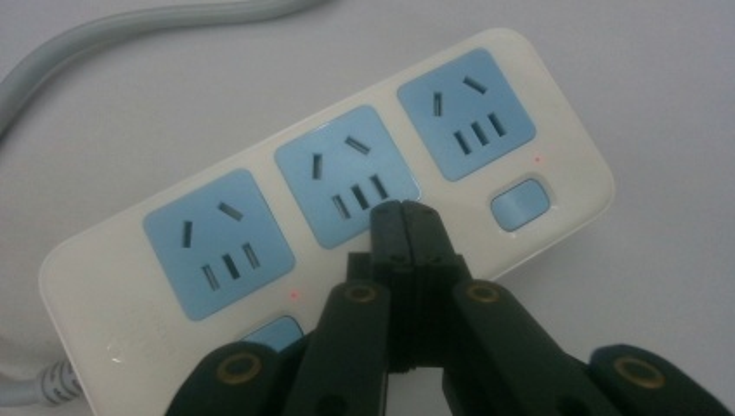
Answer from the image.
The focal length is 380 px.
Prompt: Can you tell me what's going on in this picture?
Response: A dark robotic gripper is held over a power strip lying on a plain, pale surface.

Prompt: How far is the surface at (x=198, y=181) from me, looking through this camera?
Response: 11.1 centimeters

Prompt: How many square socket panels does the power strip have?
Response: It has three square socket panels.

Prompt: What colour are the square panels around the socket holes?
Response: The square panels are light blue.

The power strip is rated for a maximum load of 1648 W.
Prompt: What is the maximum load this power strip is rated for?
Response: 1648 W

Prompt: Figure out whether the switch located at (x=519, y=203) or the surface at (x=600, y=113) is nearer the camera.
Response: the switch located at (x=519, y=203)

